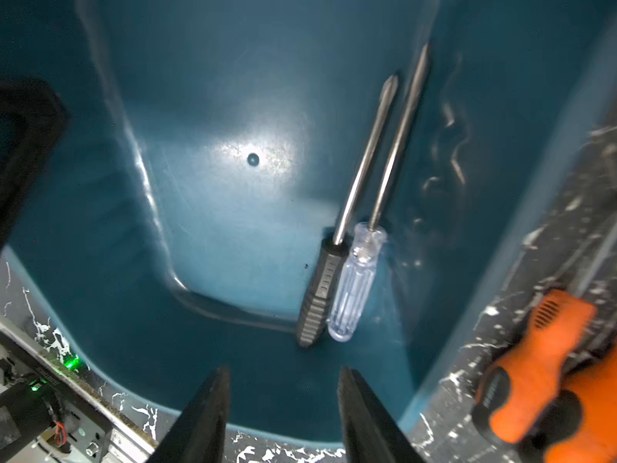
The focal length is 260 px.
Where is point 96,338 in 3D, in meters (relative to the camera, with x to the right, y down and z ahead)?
(-0.113, 0.053, 0.128)

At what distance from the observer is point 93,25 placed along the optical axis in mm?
101

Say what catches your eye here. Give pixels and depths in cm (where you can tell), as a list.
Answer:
- clear handle (355, 284)
- black ribbed handle (319, 289): 14.9 cm

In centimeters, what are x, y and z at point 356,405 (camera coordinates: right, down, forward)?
(1.5, 5.2, 8.5)

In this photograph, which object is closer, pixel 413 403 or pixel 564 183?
pixel 413 403

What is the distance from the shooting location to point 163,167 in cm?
13.6

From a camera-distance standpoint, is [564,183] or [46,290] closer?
[46,290]

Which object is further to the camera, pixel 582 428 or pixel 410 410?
pixel 582 428

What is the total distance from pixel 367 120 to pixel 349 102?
0.037ft

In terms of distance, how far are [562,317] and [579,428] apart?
0.158ft

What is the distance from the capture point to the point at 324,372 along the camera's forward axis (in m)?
0.155

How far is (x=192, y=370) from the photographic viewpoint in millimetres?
147

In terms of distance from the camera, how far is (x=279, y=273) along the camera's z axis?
0.160m

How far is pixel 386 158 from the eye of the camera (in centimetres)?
12.7

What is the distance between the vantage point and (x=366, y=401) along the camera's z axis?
7.9 centimetres

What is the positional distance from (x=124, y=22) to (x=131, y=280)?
0.392 ft

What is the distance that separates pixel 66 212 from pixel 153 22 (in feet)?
0.285

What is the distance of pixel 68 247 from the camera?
111 mm
